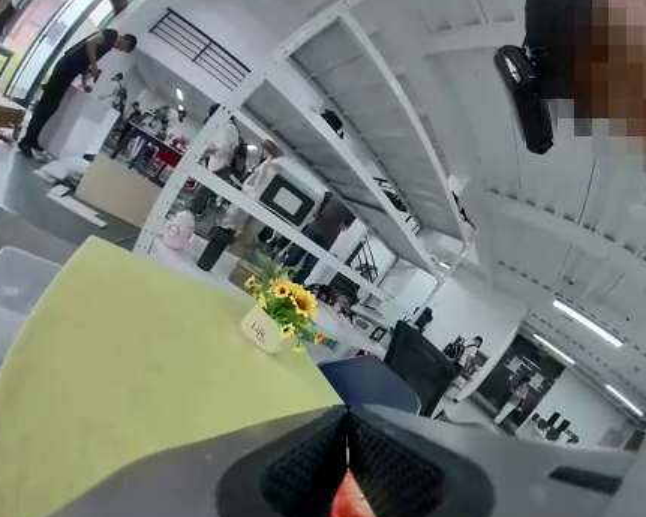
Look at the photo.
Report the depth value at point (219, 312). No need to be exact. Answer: approx. 54 cm
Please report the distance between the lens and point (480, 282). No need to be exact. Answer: approx. 441 cm
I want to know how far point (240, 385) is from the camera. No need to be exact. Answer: approx. 35 cm
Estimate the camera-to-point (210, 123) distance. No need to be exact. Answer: approx. 68 cm
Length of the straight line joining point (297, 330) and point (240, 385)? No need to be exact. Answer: approx. 18 cm
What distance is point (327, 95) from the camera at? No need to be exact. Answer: approx. 137 cm
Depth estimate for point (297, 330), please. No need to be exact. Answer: approx. 50 cm
